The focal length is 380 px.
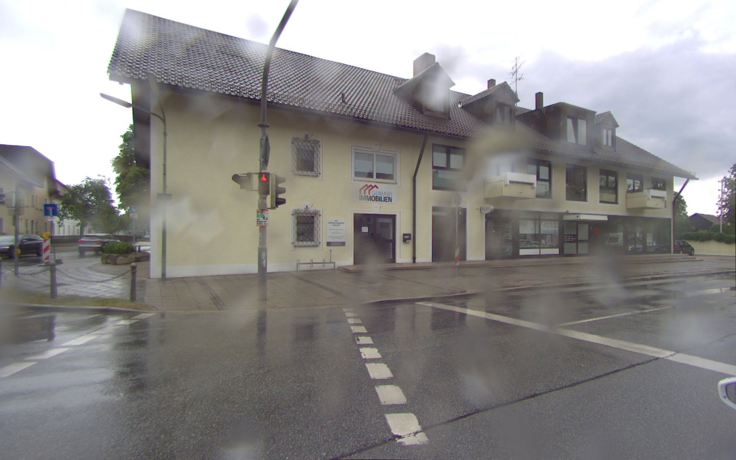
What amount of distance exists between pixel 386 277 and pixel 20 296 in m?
9.55

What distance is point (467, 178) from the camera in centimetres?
1933

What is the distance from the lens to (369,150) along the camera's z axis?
54.5 feet

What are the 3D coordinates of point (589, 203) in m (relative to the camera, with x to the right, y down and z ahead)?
(14.23, -1.81, 24.55)

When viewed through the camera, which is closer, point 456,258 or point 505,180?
point 456,258

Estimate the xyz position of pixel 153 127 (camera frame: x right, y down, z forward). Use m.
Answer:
(-7.21, -3.33, 12.49)

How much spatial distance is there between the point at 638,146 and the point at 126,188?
129ft

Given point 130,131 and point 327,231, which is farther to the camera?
point 130,131

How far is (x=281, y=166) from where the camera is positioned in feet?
47.9

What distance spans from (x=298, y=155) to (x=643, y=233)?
86.4 ft

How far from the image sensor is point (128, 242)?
19.4 m

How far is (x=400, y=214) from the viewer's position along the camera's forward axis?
17.3 m

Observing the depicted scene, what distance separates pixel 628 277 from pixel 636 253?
41.2 feet

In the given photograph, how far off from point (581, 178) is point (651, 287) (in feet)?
47.6

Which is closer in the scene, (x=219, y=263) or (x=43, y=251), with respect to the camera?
(x=219, y=263)

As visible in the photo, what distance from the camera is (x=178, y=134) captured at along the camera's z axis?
12823 mm

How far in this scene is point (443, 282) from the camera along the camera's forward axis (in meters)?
12.2

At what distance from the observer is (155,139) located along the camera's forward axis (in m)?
12.5

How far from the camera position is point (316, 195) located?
1532 centimetres

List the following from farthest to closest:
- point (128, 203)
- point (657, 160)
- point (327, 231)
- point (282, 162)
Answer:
point (657, 160)
point (128, 203)
point (327, 231)
point (282, 162)

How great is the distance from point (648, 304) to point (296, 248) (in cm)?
1123

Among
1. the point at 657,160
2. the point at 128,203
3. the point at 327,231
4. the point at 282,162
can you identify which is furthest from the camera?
the point at 657,160

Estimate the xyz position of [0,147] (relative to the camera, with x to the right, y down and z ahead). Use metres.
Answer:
(-49.97, -11.03, 50.97)
